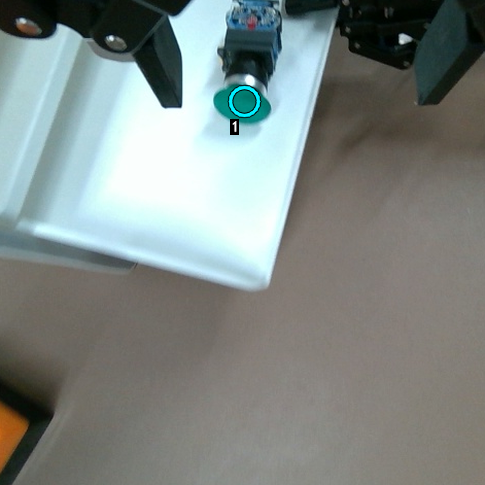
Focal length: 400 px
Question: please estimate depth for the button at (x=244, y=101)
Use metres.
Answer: 0.245 meters.

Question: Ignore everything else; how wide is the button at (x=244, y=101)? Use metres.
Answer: 0.035 meters.

